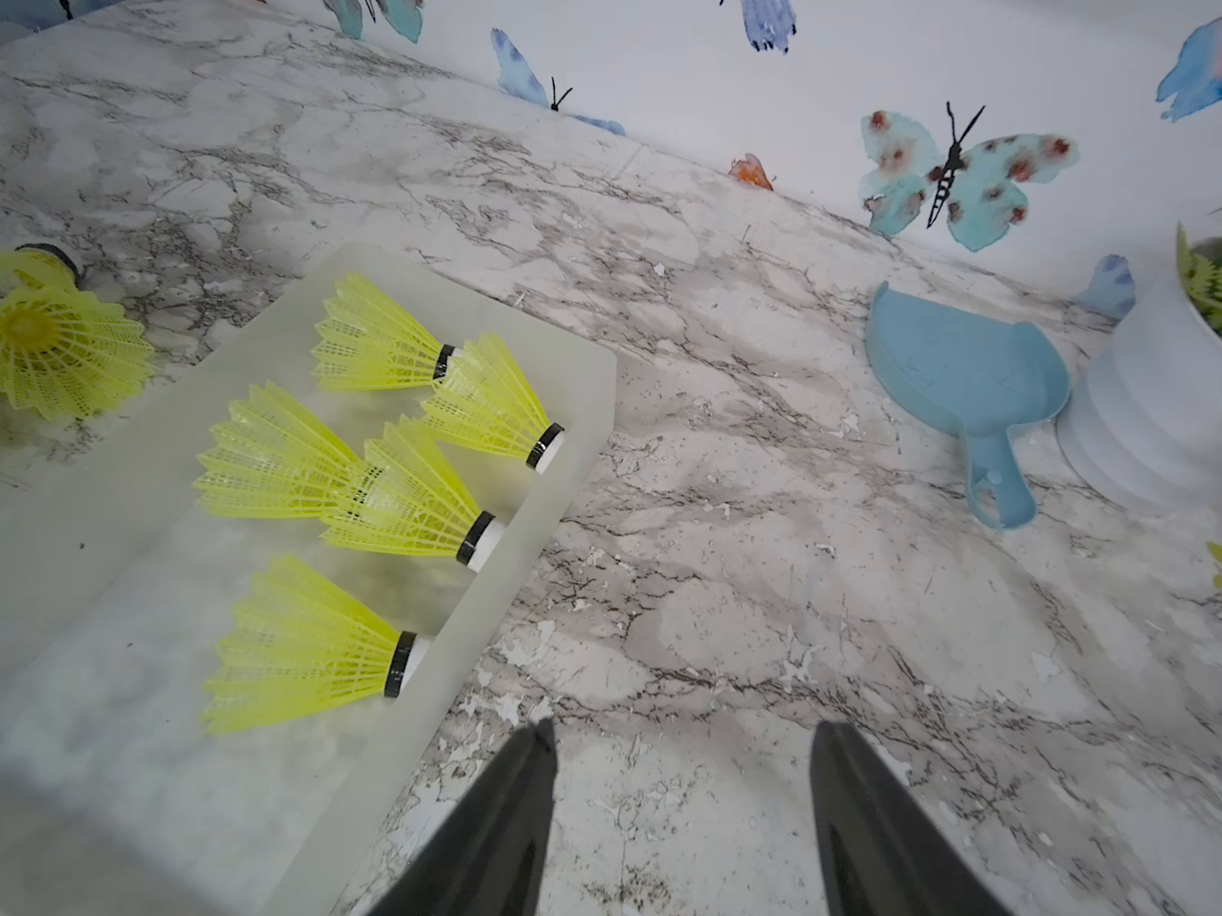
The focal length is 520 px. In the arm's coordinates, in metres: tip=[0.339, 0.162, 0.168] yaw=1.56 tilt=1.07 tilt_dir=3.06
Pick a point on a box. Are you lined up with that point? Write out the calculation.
Box: pixel (83, 686)
Going straight down, the gripper lands at: (625, 808)
Gap right in the picture ≈ -0.229 m
Gap up in the picture ≈ 0.038 m
Picture right, in the arm's axes = (cos(yaw), sin(yaw)) = (cos(1.56), sin(1.56)) = (0.011, 1.000)
Picture up, in the arm's axes = (-sin(yaw), cos(yaw)) = (-1.000, 0.011)
Move = gap right * picture right + gap up * picture up = -0.229 * (0.011, 1.000) + 0.038 * (-1.000, 0.011) = (-0.041, -0.229) m
Goal = tip + move = (0.339, 0.162) + (-0.041, -0.229) = (0.298, -0.067) m
Distance to move = sqrt((-0.041)^2 + (-0.229)^2) = 0.233 m
Lined up (within 0.02 m)? 0.233 >= 0.02, so no
